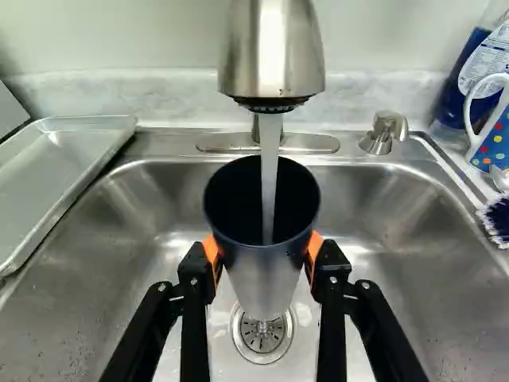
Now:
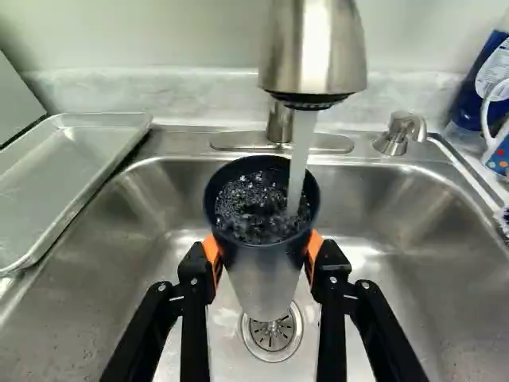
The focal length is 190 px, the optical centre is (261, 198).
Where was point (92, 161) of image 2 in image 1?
[76, 164]
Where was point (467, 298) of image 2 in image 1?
[452, 295]
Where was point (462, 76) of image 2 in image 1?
[446, 74]
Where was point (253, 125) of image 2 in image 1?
[239, 126]
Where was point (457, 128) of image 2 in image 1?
[442, 126]
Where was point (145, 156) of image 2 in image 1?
[131, 159]
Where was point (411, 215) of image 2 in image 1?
[398, 213]
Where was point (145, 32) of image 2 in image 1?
[129, 34]
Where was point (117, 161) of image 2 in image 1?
[101, 164]
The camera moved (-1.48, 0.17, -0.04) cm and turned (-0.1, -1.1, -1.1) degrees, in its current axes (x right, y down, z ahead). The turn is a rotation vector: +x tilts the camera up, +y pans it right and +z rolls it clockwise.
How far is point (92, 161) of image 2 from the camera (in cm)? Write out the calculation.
Same point in image 1: (76, 164)
Lens distortion: small
Without the rotation = (76, 164) rotated by (0.1, 1.1, 1.1) degrees = (84, 161)
Shift in x = 84 - 92 = -8 px, too small to triangulate
Estimated depth: about 32.5 cm
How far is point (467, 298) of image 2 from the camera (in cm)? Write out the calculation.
Same point in image 1: (452, 295)
Lens distortion: too large to triangulate
Estimated depth: about 24.8 cm
